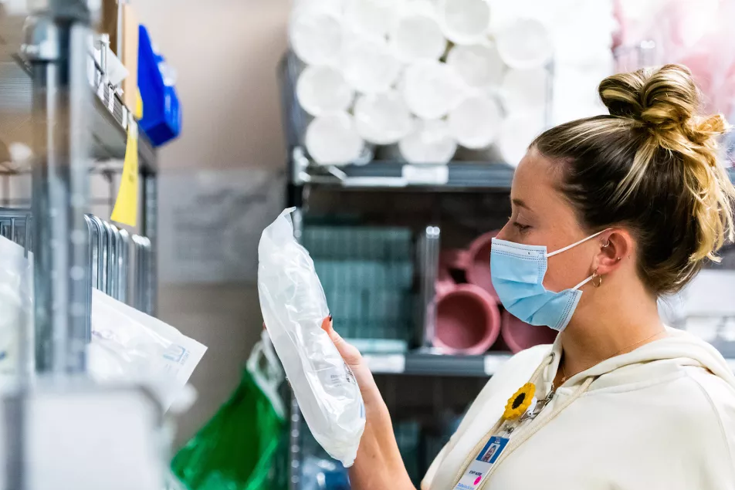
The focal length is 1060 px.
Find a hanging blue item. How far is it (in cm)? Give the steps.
Location: (157, 95)
Endpoints: (143, 25), (166, 142)
Apparent size = √((166 - 143)² + (142 - 25)²) = 119 px
Real size ≈ 16.8 cm
Distance = focal length × real size / apparent size = 1060 × 16.8 / 119 = 149.6 cm
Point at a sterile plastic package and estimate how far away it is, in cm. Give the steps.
Location: (307, 341)
Endpoints: (269, 226), (347, 465)
Apparent size = √((347 - 269)² + (465 - 226)²) = 251 px
Real size ≈ 26.3 cm
Distance = focal length × real size / apparent size = 1060 × 26.3 / 251 = 111.1 cm
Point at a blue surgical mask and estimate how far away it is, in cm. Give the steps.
Location: (530, 284)
Endpoints: (492, 240), (569, 322)
Apparent size = √((569 - 492)² + (322 - 240)²) = 112 px
Real size ≈ 13.0 cm
Distance = focal length × real size / apparent size = 1060 × 13.0 / 112 = 123.0 cm
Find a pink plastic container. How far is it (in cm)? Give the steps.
Location: (465, 319)
Endpoints: (455, 284), (474, 354)
Apparent size = √((474 - 455)² + (354 - 284)²) = 73 px
Real size ≈ 12.2 cm
Distance = focal length × real size / apparent size = 1060 × 12.2 / 73 = 177.2 cm
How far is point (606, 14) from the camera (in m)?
1.642
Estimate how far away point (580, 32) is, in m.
1.635
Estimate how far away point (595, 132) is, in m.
1.177
